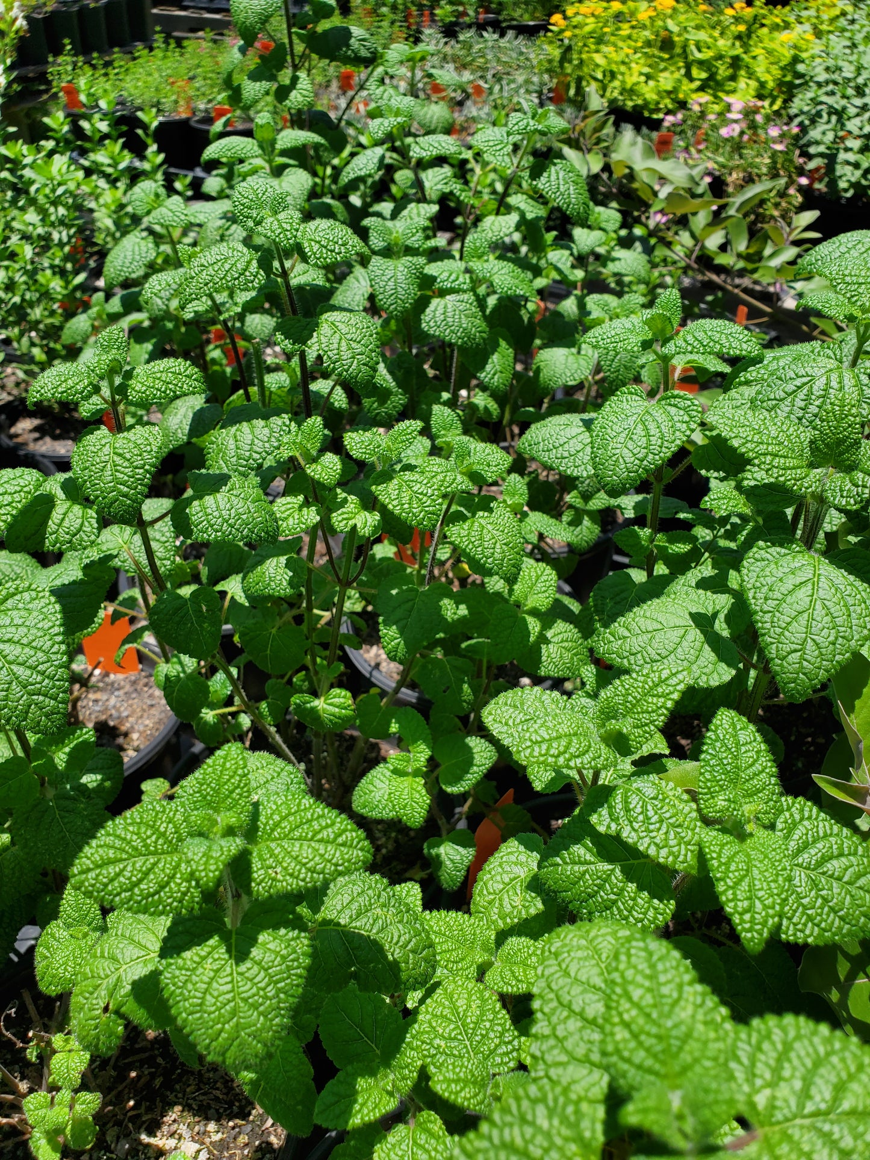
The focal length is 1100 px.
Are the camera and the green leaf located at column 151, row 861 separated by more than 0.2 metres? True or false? True.
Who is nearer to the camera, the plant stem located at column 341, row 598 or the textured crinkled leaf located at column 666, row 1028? It's the textured crinkled leaf.
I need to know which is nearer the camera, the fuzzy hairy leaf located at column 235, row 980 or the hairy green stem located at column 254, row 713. the fuzzy hairy leaf
